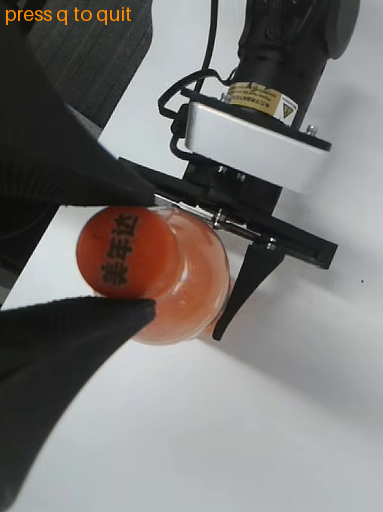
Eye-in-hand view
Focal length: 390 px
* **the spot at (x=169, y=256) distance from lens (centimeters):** 11.4
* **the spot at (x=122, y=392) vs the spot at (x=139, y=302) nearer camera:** spot at (x=139, y=302)
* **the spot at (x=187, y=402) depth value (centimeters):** 33.3
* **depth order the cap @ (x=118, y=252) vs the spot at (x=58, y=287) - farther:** spot at (x=58, y=287)
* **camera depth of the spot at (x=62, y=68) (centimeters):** 129.2
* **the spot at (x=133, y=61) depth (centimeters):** 126.0
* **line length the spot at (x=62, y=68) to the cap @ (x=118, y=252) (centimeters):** 140.2
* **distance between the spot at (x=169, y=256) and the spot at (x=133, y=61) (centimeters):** 132.2
